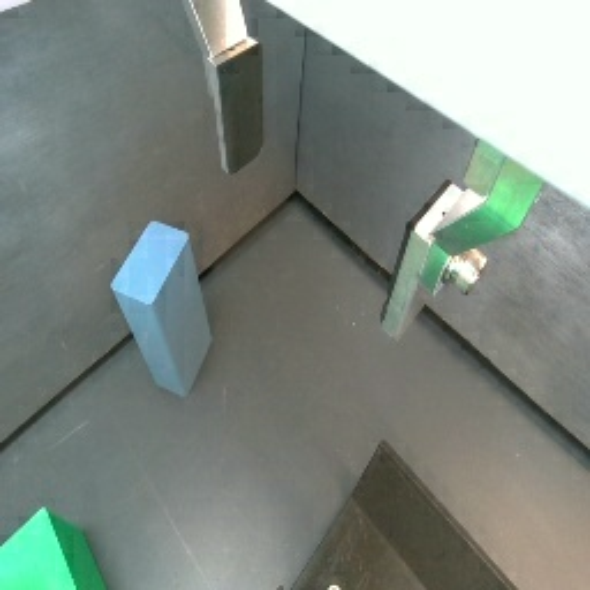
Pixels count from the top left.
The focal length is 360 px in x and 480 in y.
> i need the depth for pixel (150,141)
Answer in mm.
328mm
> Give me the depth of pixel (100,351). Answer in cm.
31.1cm
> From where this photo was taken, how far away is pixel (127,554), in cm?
25.0cm
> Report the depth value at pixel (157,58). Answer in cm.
32.9cm
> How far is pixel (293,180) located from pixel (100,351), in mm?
237mm
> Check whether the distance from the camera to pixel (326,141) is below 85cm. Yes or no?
yes
